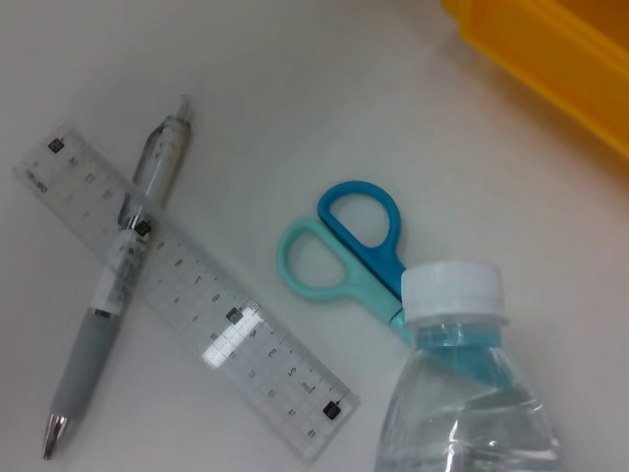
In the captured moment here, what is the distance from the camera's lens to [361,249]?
0.226 meters

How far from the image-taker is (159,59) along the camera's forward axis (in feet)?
0.858

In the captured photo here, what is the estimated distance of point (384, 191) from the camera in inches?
9.20

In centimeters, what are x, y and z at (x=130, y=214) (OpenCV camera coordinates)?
(-7.5, -0.9, 23.6)

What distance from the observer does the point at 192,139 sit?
250mm

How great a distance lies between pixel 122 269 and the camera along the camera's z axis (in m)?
0.230

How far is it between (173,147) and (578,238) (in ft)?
0.531

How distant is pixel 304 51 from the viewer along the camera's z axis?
0.842ft

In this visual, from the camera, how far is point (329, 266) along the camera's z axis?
0.230 metres

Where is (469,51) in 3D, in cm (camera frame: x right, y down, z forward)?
(6.2, -7.7, 25.0)

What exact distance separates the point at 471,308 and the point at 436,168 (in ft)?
0.265

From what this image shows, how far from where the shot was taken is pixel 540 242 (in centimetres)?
22.6

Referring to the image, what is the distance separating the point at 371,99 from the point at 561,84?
0.250 ft

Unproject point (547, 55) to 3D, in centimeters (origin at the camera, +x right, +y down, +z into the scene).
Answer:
(7.4, -5.9, 19.6)

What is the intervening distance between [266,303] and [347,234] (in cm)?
4.1

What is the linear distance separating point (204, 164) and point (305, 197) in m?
0.045

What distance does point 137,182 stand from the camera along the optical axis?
0.792ft

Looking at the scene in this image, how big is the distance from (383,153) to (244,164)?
5.7 cm
